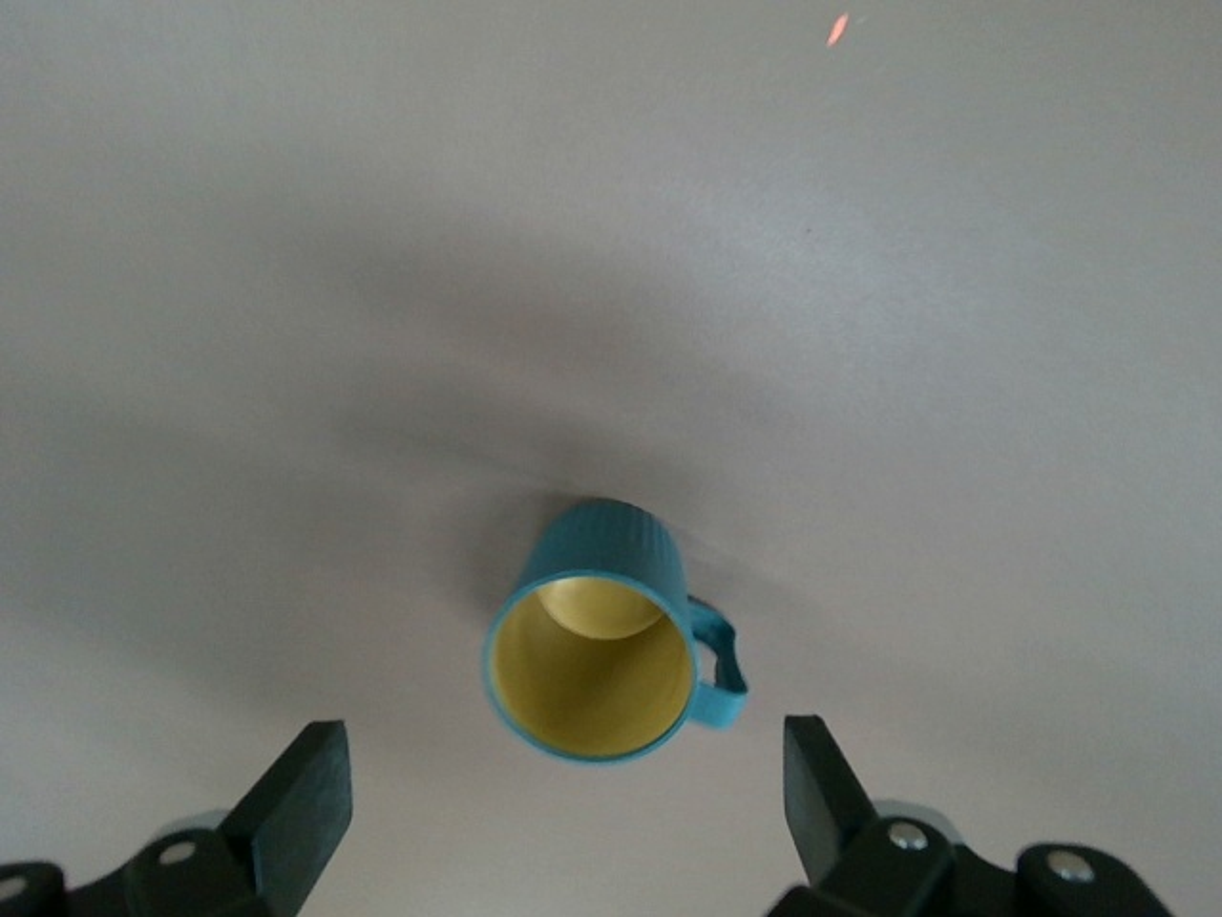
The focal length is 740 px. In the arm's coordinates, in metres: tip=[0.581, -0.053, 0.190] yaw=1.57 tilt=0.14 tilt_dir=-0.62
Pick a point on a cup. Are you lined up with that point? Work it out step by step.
Cup: pixel (592, 658)
Where the gripper would land: (623, 488)
Gap right in the image ≈ -0.015 m
Gap up in the image ≈ -0.080 m
Image right, in the arm's axes = (cos(yaw), sin(yaw)) = (cos(1.57), sin(1.57)) = (0.001, 1.000)
Image up, in the arm's axes = (-sin(yaw), cos(yaw)) = (-1.000, 0.001)
Move = gap right · image right + gap up · image up = -0.015 · (0.001, 1.000) + (-0.080) · (-1.000, 0.001) = (0.080, -0.015) m
Goal = tip + move = (0.581, -0.053) + (0.080, -0.015) = (0.661, -0.068) m
Distance to move = √(0.080² + (-0.015)²) = 0.081 m
Lined up (within 0.02 m)? 0.081 ≥ 0.02, so no
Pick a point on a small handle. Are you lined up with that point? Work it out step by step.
Small handle: pixel (718, 702)
Where the gripper would land: (623, 488)
Gap right in the image ≈ 0.042 m
Gap up in the image ≈ -0.065 m
Image right, in the arm's axes = (cos(yaw), sin(yaw)) = (cos(1.57), sin(1.57)) = (0.001, 1.000)
Image up, in the arm's axes = (-sin(yaw), cos(yaw)) = (-1.000, 0.001)
Move = gap right · image right + gap up · image up = 0.042 · (0.001, 1.000) + (-0.065) · (-1.000, 0.001) = (0.065, 0.042) m
Goal = tip + move = (0.581, -0.053) + (0.065, 0.042) = (0.646, -0.011) m
Distance to move = √(0.065² + 0.042²) = 0.077 m
Lined up (within 0.02 m)? 0.077 ≥ 0.02, so no
